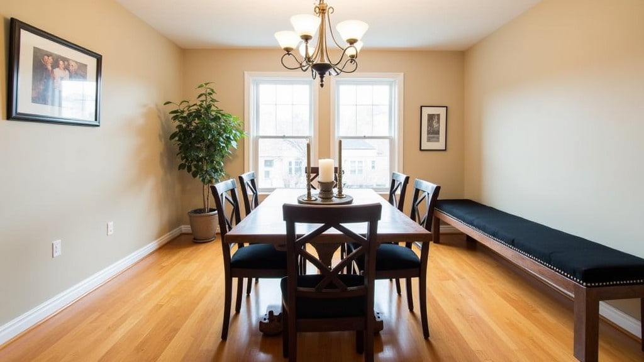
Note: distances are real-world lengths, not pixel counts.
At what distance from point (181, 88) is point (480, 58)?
3.70 meters

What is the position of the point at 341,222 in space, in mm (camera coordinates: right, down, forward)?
(74, 162, 1253)

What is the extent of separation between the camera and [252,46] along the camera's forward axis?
13.2 ft

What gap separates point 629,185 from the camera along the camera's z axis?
2.03 m

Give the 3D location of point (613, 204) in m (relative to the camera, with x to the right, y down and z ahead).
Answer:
(1.92, 0.16, 2.13)

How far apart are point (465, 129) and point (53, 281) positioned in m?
4.44

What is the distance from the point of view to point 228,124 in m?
3.77

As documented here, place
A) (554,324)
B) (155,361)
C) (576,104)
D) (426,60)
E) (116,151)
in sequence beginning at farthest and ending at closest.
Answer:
(426,60), (116,151), (576,104), (554,324), (155,361)

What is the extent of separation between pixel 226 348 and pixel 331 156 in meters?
2.82

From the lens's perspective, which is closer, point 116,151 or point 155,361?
point 155,361

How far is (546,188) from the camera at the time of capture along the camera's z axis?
276 cm

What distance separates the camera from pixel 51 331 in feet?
6.47

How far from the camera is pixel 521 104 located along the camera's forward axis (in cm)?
309

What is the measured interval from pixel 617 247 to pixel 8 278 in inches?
148

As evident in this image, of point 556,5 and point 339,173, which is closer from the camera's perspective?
point 339,173

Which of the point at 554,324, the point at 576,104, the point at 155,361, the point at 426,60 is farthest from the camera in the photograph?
the point at 426,60

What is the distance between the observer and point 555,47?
2.65 metres

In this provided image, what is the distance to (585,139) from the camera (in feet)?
7.70

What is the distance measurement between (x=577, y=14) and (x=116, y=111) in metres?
3.84

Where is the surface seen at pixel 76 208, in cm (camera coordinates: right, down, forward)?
(-184, 21, 243)

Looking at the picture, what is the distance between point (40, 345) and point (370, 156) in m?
3.59

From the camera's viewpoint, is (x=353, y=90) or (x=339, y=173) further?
(x=353, y=90)

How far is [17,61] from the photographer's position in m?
1.92
